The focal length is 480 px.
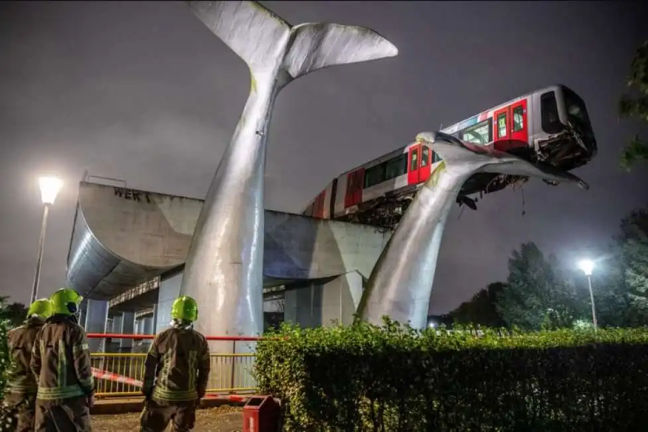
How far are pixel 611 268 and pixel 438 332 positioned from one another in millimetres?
33692

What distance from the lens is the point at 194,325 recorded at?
1220 centimetres

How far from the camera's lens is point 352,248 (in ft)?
69.6

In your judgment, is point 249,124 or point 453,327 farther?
point 249,124

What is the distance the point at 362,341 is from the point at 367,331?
478 mm

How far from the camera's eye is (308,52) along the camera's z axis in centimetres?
1294

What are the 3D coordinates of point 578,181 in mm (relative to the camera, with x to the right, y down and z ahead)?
(8027, -1078, 15289)

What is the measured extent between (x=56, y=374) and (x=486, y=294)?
6341 centimetres

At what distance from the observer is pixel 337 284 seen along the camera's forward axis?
20.9m

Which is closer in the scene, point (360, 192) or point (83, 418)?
point (83, 418)

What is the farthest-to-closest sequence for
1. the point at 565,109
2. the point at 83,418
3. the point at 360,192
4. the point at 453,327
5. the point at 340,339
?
1. the point at 360,192
2. the point at 565,109
3. the point at 453,327
4. the point at 340,339
5. the point at 83,418

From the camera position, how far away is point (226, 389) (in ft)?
33.3

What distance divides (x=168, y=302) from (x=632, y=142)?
51.7ft

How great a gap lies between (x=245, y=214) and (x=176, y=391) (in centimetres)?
836

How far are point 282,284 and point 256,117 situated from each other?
11.0 m

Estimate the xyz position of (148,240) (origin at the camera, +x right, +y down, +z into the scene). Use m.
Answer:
(-6.24, 0.88, 17.22)

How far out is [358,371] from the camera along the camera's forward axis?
5.07m

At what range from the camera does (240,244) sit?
41.2 ft

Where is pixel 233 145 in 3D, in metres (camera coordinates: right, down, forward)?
(-2.46, -1.90, 13.15)

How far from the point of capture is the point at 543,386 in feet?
21.2

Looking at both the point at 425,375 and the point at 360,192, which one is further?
the point at 360,192

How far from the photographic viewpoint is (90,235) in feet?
55.9

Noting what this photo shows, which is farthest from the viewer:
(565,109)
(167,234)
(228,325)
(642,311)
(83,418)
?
(642,311)
